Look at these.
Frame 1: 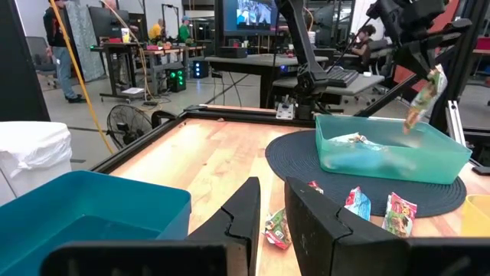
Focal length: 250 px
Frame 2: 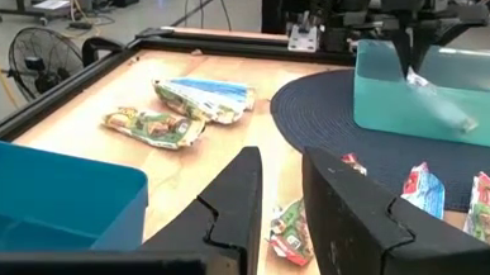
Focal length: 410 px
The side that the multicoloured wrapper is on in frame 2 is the left.
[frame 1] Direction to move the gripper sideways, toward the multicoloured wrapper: right.
